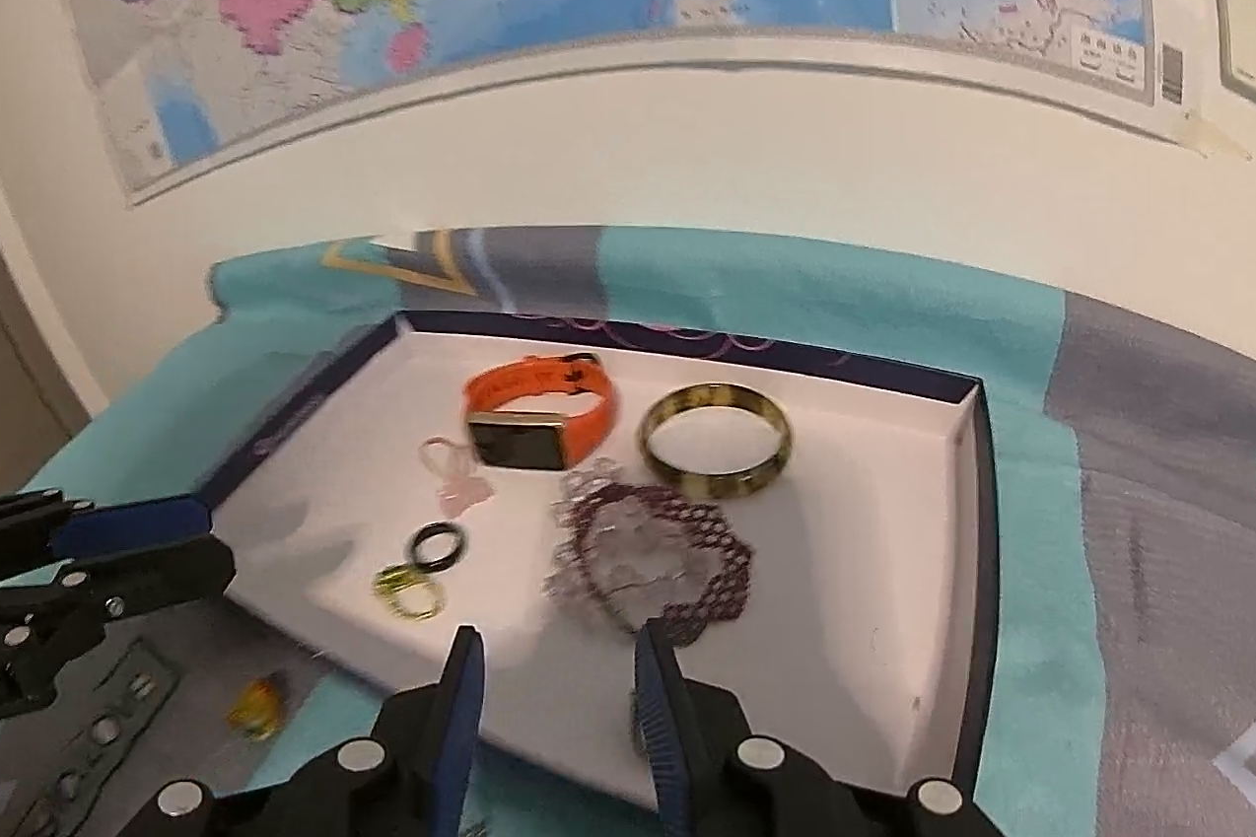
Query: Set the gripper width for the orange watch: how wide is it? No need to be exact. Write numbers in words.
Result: Six centimetres
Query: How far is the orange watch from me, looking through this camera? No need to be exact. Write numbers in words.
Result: Twenty-four centimetres
